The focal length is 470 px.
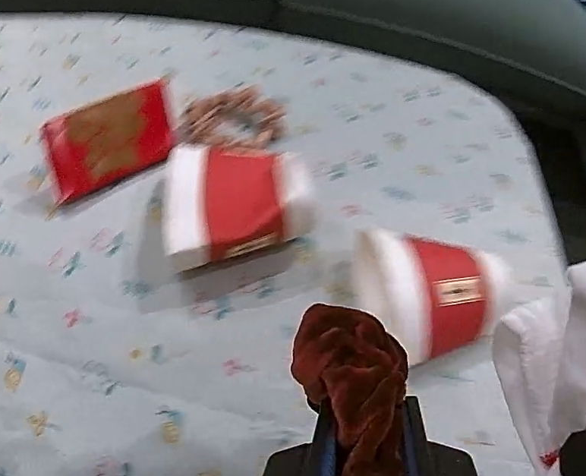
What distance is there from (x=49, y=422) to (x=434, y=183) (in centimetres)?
31.0

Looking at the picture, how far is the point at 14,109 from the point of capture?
1.069ft

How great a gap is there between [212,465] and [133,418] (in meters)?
0.048

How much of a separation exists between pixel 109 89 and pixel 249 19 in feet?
1.607

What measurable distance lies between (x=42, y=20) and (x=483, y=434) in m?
0.532

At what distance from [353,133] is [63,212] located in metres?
0.224

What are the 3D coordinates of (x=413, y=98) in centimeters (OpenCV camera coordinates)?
(10.7, -13.1, 40.9)

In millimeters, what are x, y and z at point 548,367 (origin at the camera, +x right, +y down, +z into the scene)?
(85, 43, 136)

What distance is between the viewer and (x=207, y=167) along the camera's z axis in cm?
28.3

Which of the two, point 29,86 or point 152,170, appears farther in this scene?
point 29,86

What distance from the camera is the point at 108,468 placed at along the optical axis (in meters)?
0.205

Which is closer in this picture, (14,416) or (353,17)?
(14,416)

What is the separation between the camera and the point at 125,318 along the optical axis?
25.3 centimetres

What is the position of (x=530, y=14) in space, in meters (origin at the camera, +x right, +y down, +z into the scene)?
(0.427, -0.443, 0.736)

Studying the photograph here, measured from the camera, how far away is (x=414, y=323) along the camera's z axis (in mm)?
241

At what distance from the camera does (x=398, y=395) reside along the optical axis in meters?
0.108

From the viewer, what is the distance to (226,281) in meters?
0.276

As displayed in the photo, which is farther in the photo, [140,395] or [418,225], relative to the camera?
[418,225]

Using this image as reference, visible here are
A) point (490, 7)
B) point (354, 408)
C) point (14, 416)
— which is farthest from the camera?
point (490, 7)

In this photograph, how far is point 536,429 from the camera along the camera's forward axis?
132mm

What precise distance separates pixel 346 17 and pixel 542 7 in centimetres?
40.4

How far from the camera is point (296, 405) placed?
241 mm

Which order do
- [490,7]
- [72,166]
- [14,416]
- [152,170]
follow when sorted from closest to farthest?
[14,416] → [72,166] → [152,170] → [490,7]
